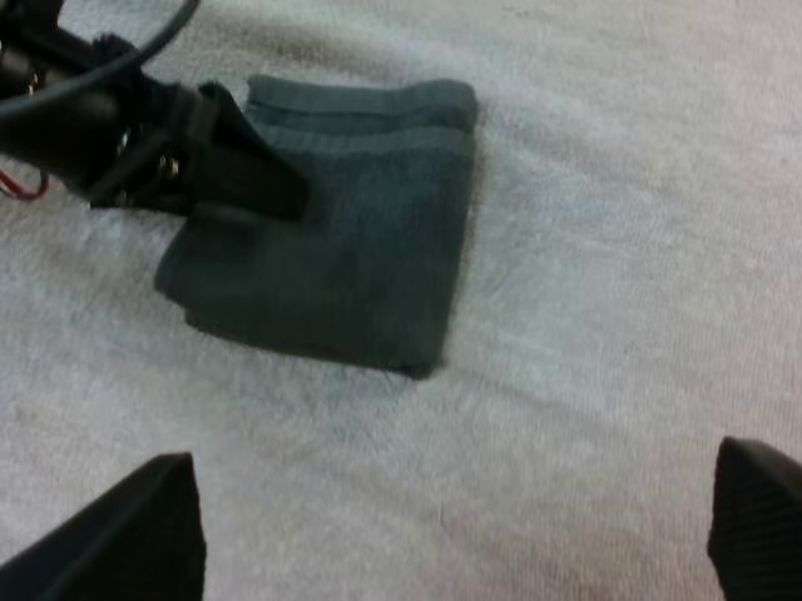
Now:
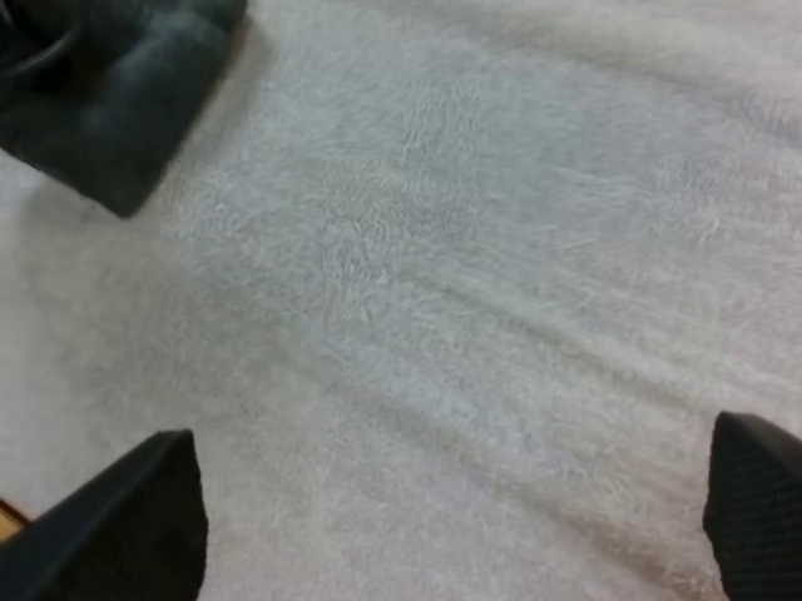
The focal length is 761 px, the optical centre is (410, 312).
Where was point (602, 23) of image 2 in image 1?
[362, 18]
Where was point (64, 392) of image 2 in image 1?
out of view
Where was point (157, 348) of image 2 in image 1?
out of view
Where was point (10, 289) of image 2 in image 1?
out of view
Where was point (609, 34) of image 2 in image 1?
[368, 28]
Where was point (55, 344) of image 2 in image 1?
out of view
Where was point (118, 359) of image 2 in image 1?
out of view
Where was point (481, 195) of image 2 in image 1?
hidden
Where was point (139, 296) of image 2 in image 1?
out of view
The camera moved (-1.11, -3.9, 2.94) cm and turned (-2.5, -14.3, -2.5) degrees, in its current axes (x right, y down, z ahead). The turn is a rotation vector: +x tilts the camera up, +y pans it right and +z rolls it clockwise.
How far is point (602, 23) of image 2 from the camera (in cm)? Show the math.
Match in image 1: (362, 18)
Lens distortion: small
With the camera's turn undone = (362, 18) rotated by (2.5, 14.3, 2.5) degrees = (569, -24)
Shift in y = -24 − 23 = -47 px
Pixels from centre = -24 − 312 = -336 px
Depth = (focal length × move down − pixels from centre × move ahead) / shift = (761 × (-3.9) − (-336) × 2.94) / (-47) = (-2967.9 − (-987.84)) / (-47) = -1980.06 / (-47) = 42.1 cm
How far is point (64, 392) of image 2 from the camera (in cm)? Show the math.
Match in image 1: out of view, so can't triangulate
Depth by eye ≈ 46.5 cm
